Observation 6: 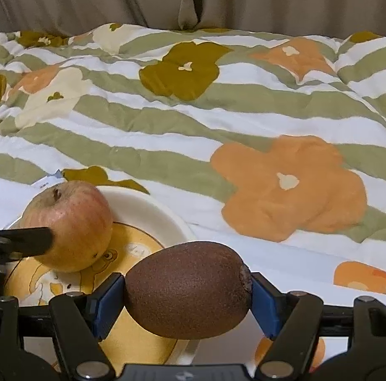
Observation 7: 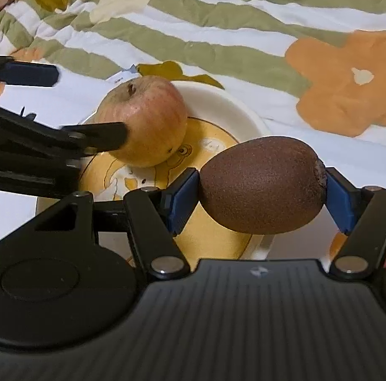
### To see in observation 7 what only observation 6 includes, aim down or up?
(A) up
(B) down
A

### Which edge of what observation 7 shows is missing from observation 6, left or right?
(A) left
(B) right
A

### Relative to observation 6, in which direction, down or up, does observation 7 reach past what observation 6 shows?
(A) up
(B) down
B

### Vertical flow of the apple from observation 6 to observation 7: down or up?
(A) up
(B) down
A

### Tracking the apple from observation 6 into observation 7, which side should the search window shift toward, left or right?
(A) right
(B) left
A

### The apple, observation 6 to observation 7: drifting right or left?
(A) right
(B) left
A

